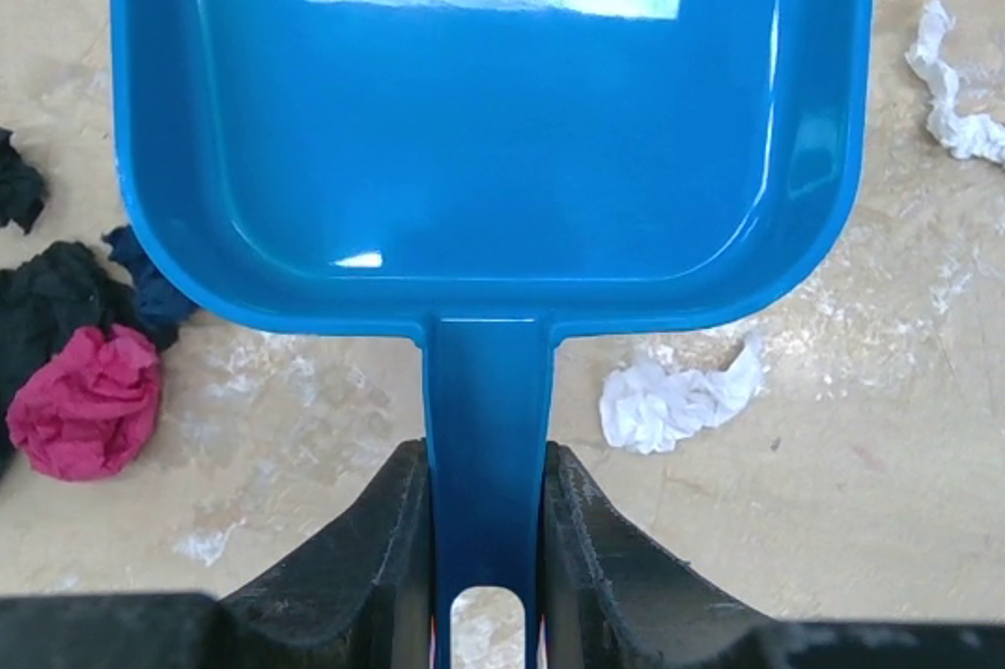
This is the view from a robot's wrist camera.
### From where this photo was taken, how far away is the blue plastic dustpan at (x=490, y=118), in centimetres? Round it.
Around 14 centimetres

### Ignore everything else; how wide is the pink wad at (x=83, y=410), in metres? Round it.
Around 0.07 metres

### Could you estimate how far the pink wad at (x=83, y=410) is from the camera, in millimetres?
Around 330 millimetres

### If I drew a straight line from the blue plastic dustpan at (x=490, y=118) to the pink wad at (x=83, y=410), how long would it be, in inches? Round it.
Around 10 inches

